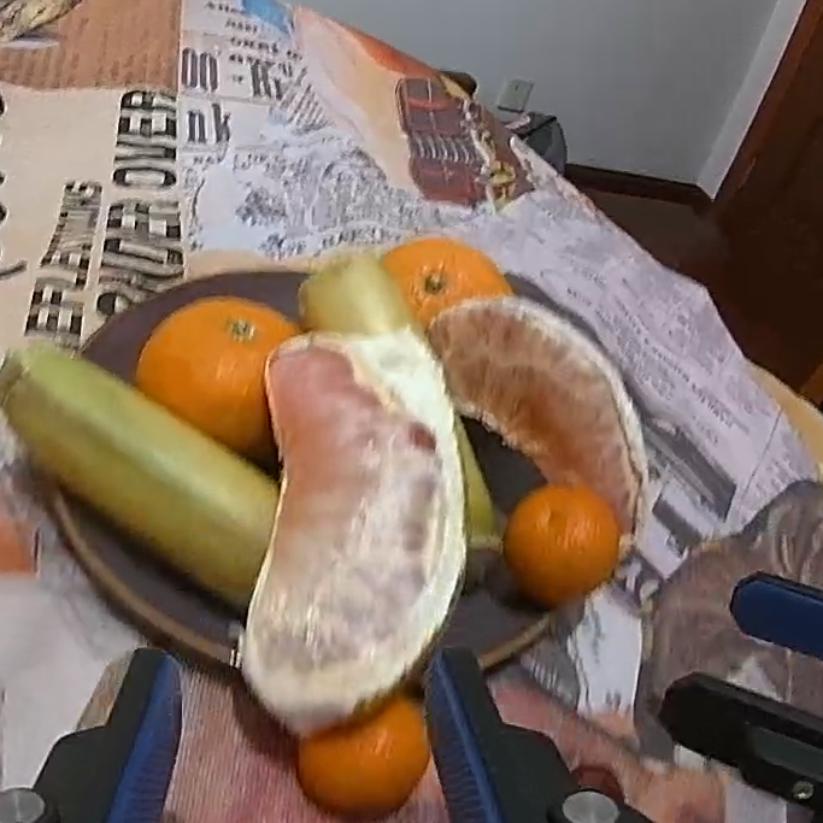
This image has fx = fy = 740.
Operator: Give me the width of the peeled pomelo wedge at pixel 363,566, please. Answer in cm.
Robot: 4.9
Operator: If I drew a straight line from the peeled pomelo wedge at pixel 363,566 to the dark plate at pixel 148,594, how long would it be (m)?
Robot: 0.065
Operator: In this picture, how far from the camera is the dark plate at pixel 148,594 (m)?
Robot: 0.206
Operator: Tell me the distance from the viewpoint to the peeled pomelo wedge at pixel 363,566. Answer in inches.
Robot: 7.2
